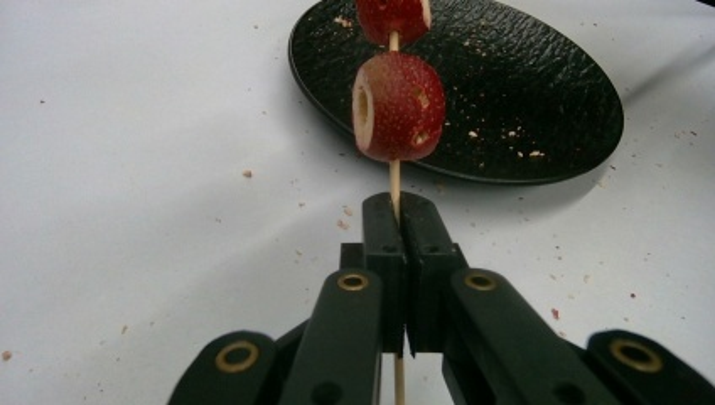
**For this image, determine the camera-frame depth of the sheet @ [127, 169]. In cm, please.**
Its depth is about 17.5 centimeters.

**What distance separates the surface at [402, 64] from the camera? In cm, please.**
It's 8.3 centimeters away.

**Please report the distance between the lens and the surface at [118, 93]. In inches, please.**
Its depth is about 8.1 inches.

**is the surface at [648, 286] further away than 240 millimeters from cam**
no

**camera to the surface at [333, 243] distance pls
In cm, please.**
The camera is 16.4 centimeters from the surface at [333, 243].

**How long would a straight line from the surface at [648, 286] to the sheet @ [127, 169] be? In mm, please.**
About 254 millimeters.

